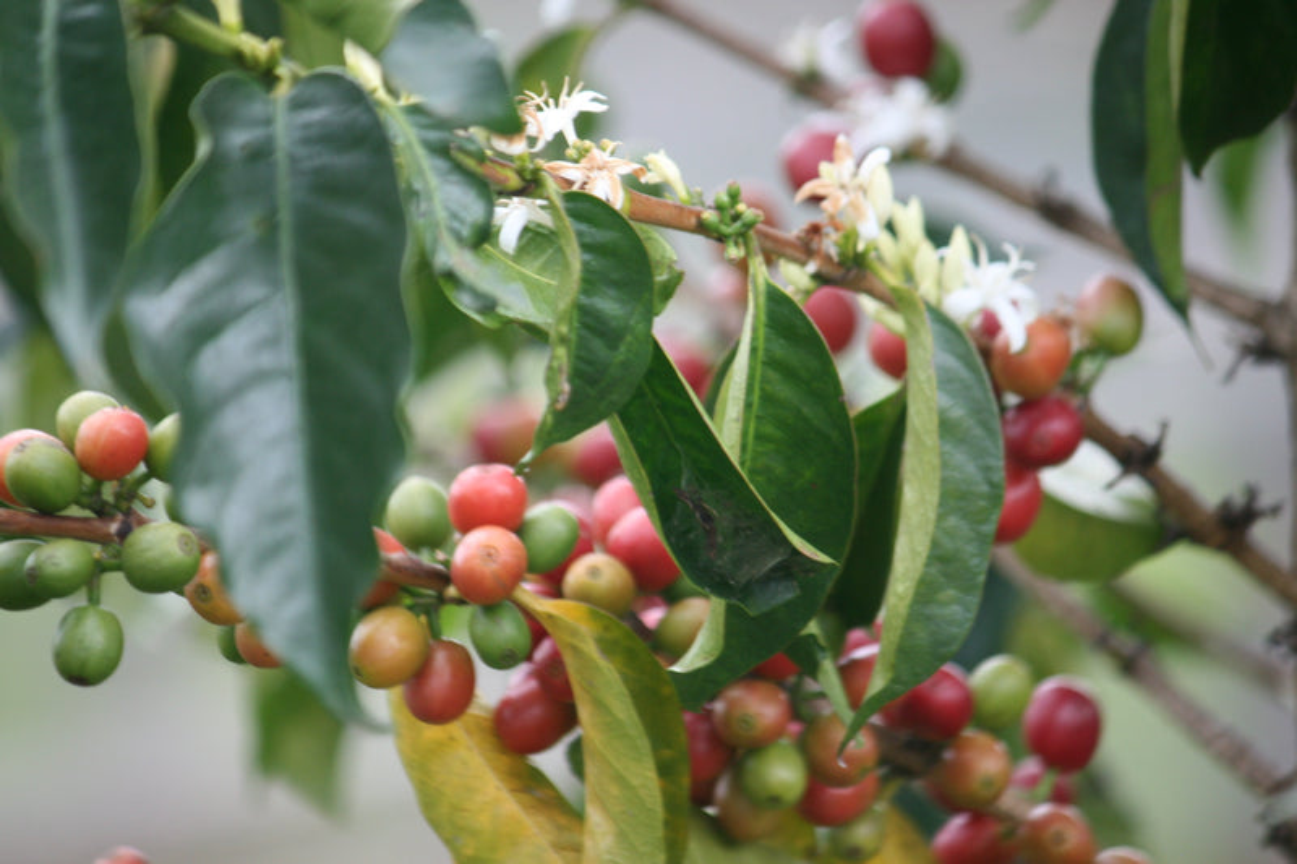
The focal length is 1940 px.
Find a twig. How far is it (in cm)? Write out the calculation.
Location: (1147, 676)
Opposite edges: (997, 550), (1279, 790)
Size in the image = √((1279 − 997)² + (790 − 550)²) = 370 px
Physical size ≈ 8.2 cm
Distance from the camera = focal length × physical size / size in the image = 1940 × 8.2 / 370 = 43.0 cm
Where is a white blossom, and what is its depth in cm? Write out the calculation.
Location: (994, 292)
Opposite edges: (945, 247), (1028, 323)
Size in the image = √((1028 − 945)² + (323 − 247)²) = 113 px
Physical size ≈ 1.9 cm
Distance from the camera = focal length × physical size / size in the image = 1940 × 1.9 / 113 = 32.6 cm
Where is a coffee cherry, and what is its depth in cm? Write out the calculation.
Location: (1062, 723)
Opposite edges: (1056, 676), (1069, 770)
Size in the image = √((1069 − 1056)² + (770 − 676)²) = 95 px
Physical size ≈ 1.8 cm
Distance from the camera = focal length × physical size / size in the image = 1940 × 1.8 / 95 = 36.8 cm
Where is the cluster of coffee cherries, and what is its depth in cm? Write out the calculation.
Location: (898, 746)
Opposite edges: (691, 746), (1080, 769)
Size in the image = √((1080 − 691)² + (769 − 746)²) = 390 px
Physical size ≈ 6.9 cm
Distance from the camera = focal length × physical size / size in the image = 1940 × 6.9 / 390 = 34.3 cm
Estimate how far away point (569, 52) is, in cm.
44.8
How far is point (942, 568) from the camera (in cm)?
29.5
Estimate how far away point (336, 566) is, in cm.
23.7
